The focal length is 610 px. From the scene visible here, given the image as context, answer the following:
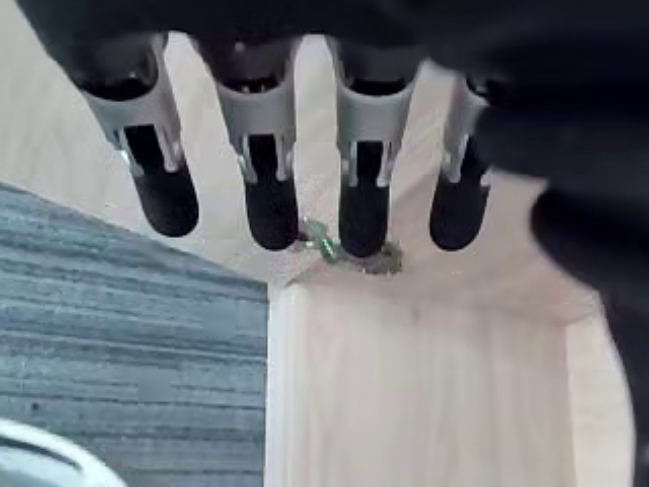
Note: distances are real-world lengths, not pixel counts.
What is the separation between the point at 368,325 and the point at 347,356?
0.123 feet

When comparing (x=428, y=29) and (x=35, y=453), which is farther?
(x=35, y=453)

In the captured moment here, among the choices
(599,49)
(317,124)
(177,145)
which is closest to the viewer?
(599,49)

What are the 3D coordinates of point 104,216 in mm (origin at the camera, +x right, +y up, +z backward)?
(-181, 20, -532)

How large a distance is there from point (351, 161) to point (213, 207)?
344 mm

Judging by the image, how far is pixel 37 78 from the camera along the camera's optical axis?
38.2cm

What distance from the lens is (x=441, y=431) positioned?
0.586 m

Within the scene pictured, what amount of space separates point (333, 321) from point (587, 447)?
32.2 cm

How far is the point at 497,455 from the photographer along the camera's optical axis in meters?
0.603

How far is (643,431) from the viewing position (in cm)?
5.7

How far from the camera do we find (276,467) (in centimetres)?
54.1

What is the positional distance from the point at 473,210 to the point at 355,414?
0.457 m

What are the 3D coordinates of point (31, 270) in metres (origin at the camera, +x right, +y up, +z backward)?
(-0.253, -0.026, -0.551)

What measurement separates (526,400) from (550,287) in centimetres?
15.1

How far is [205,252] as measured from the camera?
0.555 metres

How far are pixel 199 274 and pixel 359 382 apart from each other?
0.622 ft

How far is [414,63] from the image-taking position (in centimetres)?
11.9

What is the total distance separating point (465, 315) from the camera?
0.639m

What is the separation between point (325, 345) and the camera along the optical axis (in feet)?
1.873

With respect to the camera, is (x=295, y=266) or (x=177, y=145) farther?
(x=295, y=266)

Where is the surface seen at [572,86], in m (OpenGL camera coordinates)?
(0.021, 0.013, -0.054)

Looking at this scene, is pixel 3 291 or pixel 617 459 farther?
pixel 617 459

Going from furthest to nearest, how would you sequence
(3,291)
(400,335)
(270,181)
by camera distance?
(400,335) → (3,291) → (270,181)
